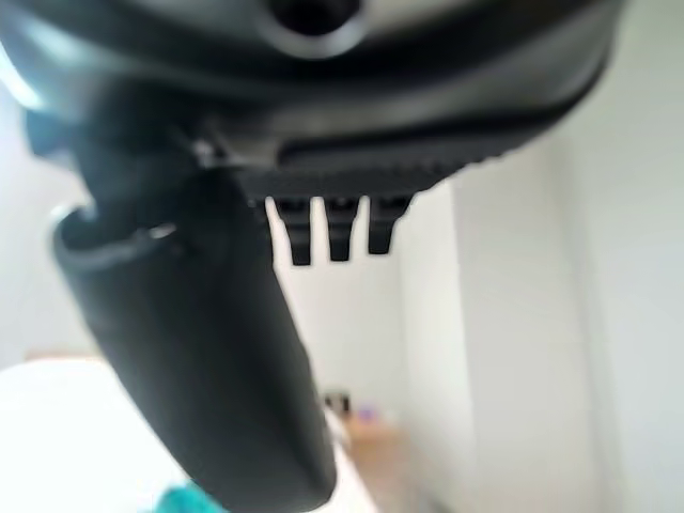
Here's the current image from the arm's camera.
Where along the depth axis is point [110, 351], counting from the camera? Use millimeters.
63 mm
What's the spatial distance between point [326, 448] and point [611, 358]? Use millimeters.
1208 mm
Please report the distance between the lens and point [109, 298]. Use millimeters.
57 mm
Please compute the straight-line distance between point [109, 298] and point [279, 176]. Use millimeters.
40 mm
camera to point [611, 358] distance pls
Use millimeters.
969 mm
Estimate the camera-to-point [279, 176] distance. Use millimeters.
72 mm
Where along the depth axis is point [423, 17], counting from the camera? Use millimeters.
45 mm
